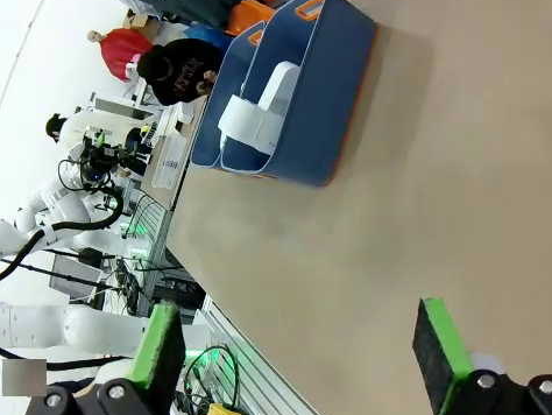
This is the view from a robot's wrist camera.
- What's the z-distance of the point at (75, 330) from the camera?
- 37.3 in.
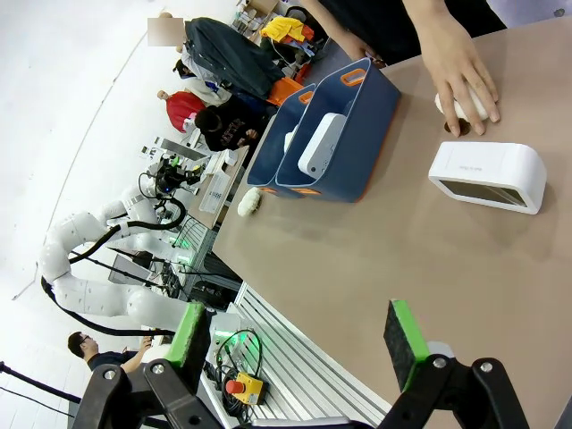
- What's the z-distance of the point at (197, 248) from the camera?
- 94.7 in.
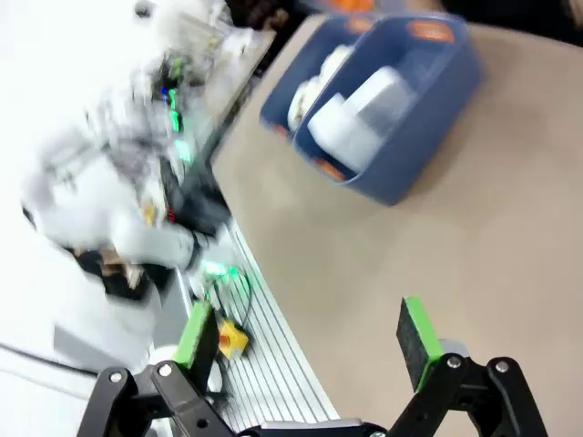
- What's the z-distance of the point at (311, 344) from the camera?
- 19.0 in.
